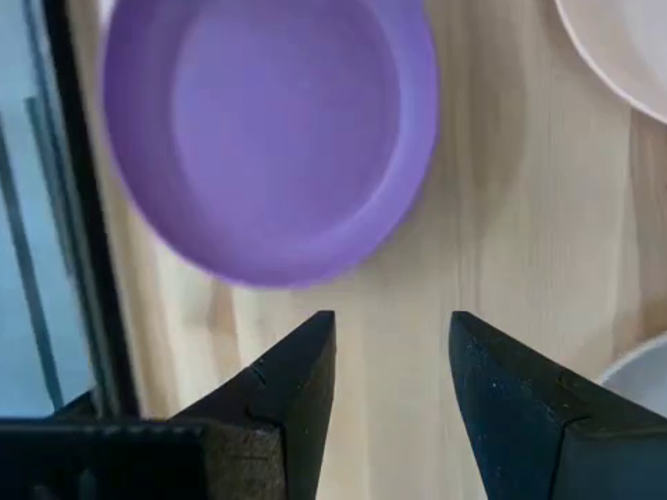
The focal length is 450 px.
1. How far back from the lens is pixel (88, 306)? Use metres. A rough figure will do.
about 0.33 metres
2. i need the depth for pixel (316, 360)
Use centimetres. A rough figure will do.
about 8 centimetres
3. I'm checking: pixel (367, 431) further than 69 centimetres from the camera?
nope
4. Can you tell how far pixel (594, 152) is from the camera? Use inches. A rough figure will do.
about 8 inches
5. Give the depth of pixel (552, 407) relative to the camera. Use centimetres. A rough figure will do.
about 6 centimetres
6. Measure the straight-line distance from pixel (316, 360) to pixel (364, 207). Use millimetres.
about 175 millimetres
